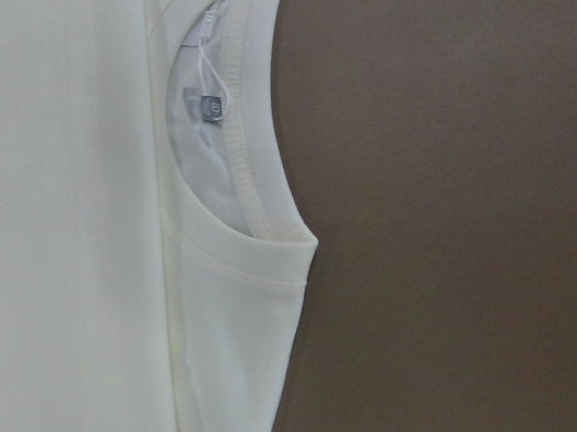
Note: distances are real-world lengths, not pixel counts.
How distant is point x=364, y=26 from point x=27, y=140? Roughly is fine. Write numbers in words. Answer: twenty-one centimetres
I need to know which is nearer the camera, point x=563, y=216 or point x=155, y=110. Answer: point x=563, y=216
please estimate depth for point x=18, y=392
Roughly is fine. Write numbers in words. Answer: twenty-nine centimetres
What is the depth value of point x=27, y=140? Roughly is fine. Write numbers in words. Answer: thirty centimetres
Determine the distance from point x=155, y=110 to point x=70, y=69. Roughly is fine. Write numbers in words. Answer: six centimetres
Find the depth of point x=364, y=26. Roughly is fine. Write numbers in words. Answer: twenty-eight centimetres
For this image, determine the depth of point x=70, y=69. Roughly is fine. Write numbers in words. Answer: thirty-one centimetres
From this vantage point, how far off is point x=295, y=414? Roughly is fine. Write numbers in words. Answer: twenty-six centimetres
